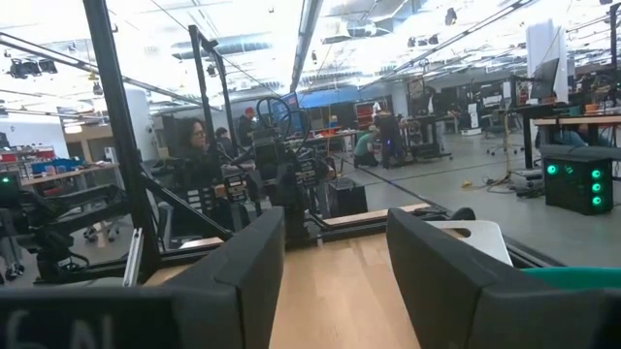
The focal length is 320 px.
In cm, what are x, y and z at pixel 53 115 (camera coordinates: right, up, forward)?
(-366.5, 81.0, 448.3)

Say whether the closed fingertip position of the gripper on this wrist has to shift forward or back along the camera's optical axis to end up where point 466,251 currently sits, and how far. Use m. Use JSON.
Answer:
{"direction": "back", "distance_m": 0.035}

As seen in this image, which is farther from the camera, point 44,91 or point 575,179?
point 44,91

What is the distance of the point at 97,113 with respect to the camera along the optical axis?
4701mm

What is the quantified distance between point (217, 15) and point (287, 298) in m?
4.88

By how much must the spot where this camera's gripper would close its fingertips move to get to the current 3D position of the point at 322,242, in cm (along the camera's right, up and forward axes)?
(2.0, -15.4, 67.0)

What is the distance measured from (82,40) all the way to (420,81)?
5.12m

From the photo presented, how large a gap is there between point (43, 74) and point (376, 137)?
197.92 inches

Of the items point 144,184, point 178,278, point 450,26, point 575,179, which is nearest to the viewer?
point 178,278

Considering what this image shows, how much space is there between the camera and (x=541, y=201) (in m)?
3.32

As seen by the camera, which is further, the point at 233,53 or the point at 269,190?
the point at 233,53

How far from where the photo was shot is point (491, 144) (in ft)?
16.30

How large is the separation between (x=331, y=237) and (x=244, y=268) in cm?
73.4

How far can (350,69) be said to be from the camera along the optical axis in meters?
5.21

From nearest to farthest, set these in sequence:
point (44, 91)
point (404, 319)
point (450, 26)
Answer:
1. point (404, 319)
2. point (44, 91)
3. point (450, 26)

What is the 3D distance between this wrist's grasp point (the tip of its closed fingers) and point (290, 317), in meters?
0.43

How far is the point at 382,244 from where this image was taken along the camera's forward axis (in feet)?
2.33

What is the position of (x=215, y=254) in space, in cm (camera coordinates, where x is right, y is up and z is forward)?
(-2.1, -1.8, 7.1)

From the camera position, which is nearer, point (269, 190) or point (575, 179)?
point (269, 190)

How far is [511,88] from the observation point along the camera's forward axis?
405.3cm

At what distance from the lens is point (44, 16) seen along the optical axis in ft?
13.32

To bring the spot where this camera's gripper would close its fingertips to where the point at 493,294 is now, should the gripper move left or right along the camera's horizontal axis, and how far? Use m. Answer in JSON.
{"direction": "right", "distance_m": 0.022}

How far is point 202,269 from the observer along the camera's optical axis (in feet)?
0.21

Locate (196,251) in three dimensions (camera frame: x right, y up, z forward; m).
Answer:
(-0.290, -0.202, 0.806)

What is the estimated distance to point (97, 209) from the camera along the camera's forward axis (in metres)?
0.82

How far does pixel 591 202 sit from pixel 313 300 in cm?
336.9

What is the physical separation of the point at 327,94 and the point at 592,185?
357.2cm
